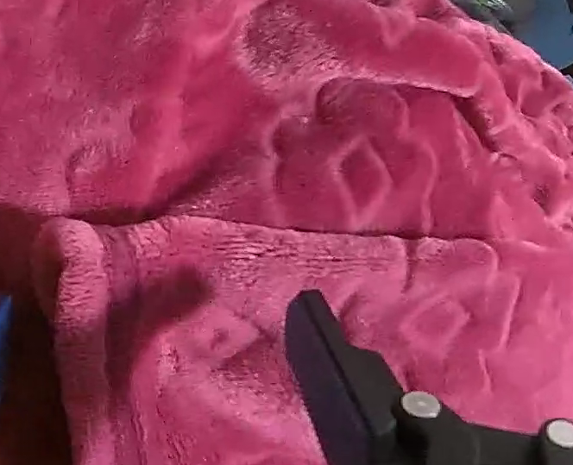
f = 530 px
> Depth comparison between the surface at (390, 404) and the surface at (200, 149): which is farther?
the surface at (200, 149)
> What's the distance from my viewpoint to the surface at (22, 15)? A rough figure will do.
approximately 5 in
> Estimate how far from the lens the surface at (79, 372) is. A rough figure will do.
approximately 4 in
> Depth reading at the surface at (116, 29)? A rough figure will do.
approximately 5 in
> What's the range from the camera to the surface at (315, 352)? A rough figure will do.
approximately 4 in
